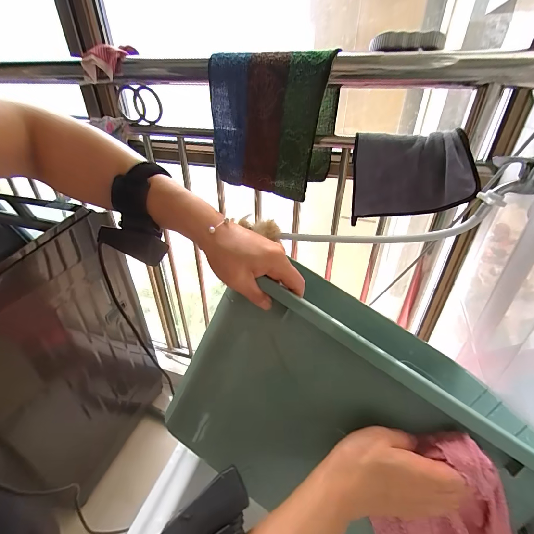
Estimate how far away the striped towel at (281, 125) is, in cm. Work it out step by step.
Edge pixels: (298, 51), (298, 201)
Actual size ≈ 36.8 cm
Size in pixels = 201 - 51 = 150 px
Focal length ≈ 290 px
Depth = focal length * actual size / size in pixels = 290 * 36.8 / 150 = 71.1 cm
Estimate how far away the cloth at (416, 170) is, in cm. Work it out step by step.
Edge pixels: (353, 176), (479, 176)
Actual size ≈ 27.5 cm
Size in pixels = 479 - 353 = 126 px
Depth = focal length * actual size / size in pixels = 290 * 27.5 / 126 = 63.3 cm
